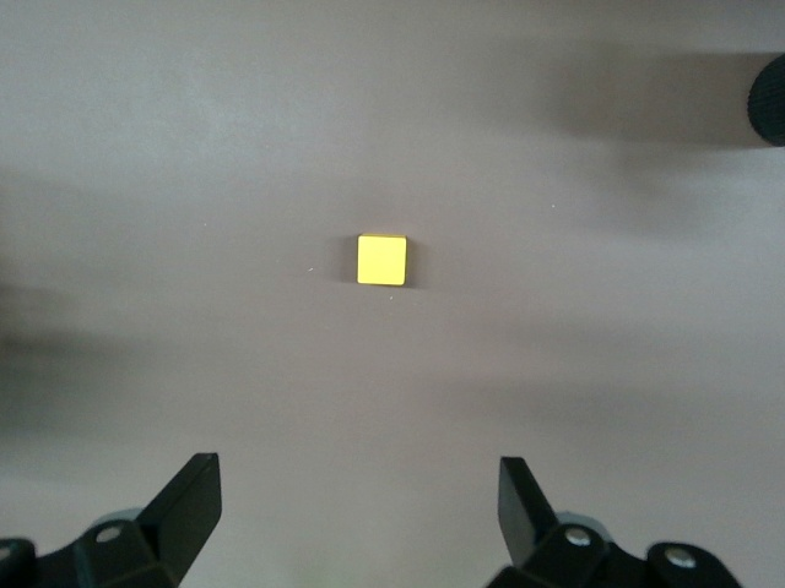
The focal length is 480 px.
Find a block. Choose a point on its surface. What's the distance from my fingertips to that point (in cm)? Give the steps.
Where the fingertips would meet: at (364, 468), depth ~ 16.4 cm
Block: at (380, 259), depth ~ 50.3 cm
Forward = object depth - fingertip depth = 50.3 - 16.4 = 33.9 cm
Right of the fingertips ~ -0.5 cm
Down from the fingertips ~ -9.9 cm
Total distance = sqrt(forward**2 + right**2 + down**2) = sqrt(33.9**2 + (-0.5)**2 + (-9.9)**2) = 35.3 cm
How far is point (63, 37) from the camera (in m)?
0.513
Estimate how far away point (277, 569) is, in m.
0.638
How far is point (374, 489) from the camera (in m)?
0.611
